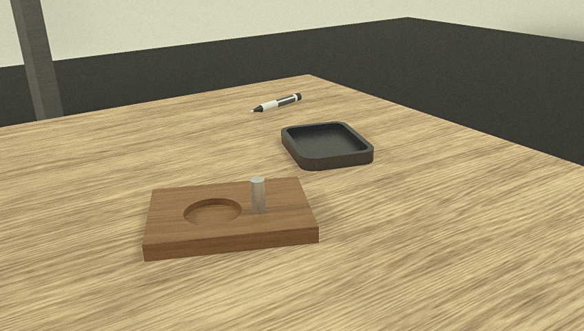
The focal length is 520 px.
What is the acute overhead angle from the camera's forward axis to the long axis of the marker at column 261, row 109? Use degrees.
44 degrees.
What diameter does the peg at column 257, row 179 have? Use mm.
12 millimetres.
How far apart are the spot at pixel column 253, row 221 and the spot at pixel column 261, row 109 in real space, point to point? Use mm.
333 millimetres.
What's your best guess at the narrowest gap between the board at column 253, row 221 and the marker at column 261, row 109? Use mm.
245 millimetres.
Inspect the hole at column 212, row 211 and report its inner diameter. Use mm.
48 millimetres.
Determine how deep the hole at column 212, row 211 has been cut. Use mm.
6 millimetres.
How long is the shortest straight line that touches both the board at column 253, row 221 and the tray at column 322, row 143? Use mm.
46 millimetres.
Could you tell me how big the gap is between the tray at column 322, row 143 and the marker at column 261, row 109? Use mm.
105 millimetres.
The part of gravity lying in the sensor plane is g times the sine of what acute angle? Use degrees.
67 degrees.
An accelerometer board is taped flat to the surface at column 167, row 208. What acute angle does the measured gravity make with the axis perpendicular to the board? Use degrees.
0 degrees.
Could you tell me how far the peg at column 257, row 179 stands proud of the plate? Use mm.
28 millimetres.
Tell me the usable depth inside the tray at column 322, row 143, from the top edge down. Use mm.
8 millimetres.
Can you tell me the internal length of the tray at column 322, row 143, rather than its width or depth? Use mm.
95 millimetres.
